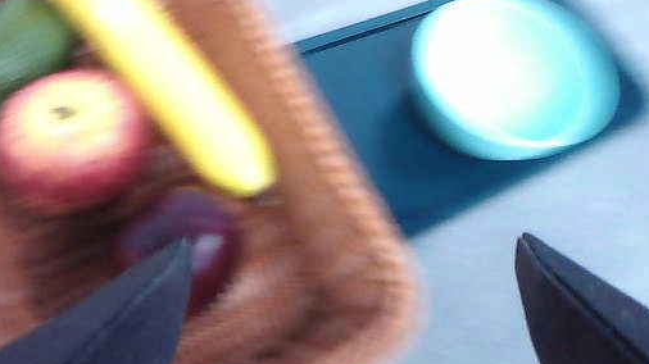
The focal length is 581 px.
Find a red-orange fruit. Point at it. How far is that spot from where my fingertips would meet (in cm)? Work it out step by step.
Where the fingertips would meet: pixel (360, 253), depth ≈ 12.3 cm
Red-orange fruit: pixel (63, 140), depth ≈ 27.2 cm
Ahead = object depth − fingertip depth = 27.2 − 12.3 = 14.9 cm
Right of the fingertips ≈ -13.7 cm
Down from the fingertips ≈ -1.7 cm
Straight-line distance = √(ahead² + right² + down²) = √(14.9² + (-13.7)² + (-1.7)²) = 20.3 cm
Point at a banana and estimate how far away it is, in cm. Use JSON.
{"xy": [147, 54], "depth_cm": 33.2}
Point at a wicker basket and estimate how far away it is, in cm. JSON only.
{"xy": [347, 227], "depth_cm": 30.2}
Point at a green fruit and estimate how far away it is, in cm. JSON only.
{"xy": [1, 54], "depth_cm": 30.7}
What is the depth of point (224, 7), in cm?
36.3
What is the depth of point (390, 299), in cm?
27.8
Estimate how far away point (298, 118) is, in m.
0.322
